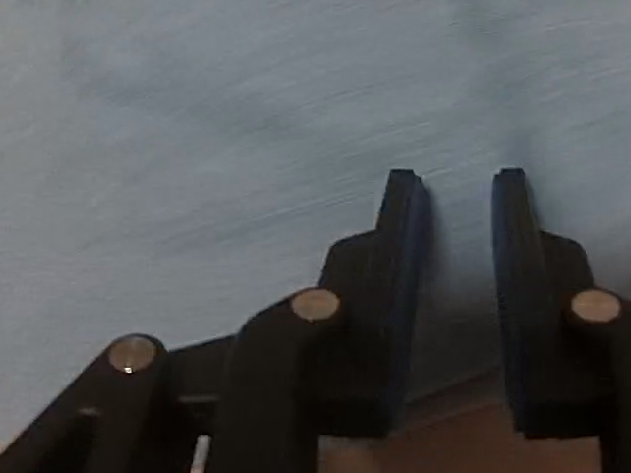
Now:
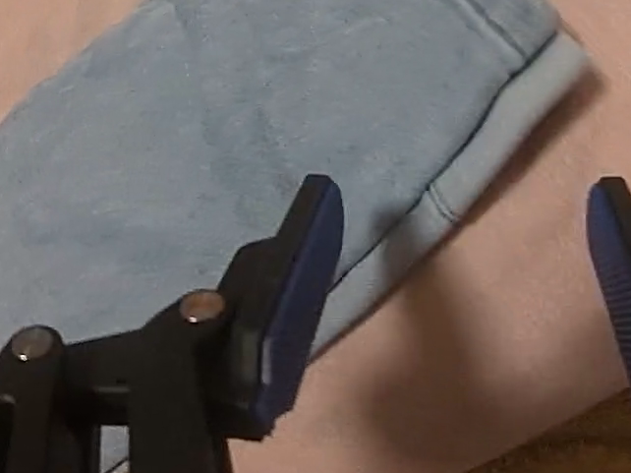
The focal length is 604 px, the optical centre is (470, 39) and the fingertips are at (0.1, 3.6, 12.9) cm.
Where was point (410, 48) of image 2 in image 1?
out of view
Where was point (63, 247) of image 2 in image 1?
[166, 115]
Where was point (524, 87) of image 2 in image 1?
out of view
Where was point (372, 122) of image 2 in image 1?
out of view
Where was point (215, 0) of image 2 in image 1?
out of view
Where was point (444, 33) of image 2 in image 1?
out of view
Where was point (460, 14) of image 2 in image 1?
out of view
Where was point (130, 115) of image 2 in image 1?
out of view
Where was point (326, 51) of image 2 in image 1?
out of view
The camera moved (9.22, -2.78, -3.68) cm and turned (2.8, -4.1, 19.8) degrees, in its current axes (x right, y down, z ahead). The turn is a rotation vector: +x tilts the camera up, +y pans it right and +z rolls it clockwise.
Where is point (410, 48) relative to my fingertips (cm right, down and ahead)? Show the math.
Match in image 1: out of view, so can't triangulate
Estimated depth ≈ 16.4 cm
Right of the camera = (x - centre x) · depth / focal length = (410 - 470) · 16.4 / 604 = -1.6 cm
Down from the camera = (y - centre y) · depth / focal length = (48 - 39) · 16.4 / 604 = 0.2 cm
From the fingertips = (right, down, depth) - fingertips = (-1.6, 0.2, 16.4) - (0.1, 3.6, 12.9) = (-1.7, -3.4, 3.5) cm
Between the fingers? no
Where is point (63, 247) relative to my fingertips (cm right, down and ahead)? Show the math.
Match in image 1: (166, 115)
Lens distortion: too large to triangulate
Estimated depth ≈ 16.8 cm
Right of the camera ≈ -14.4 cm
Down from the camera ≈ 7.4 cm
From the fingertips = (right, down, depth) - fingertips = (-14.4, 7.4, 16.8) - (0.1, 3.6, 12.9) = (-14.5, 3.8, 3.9) cm
Between the fingers? no
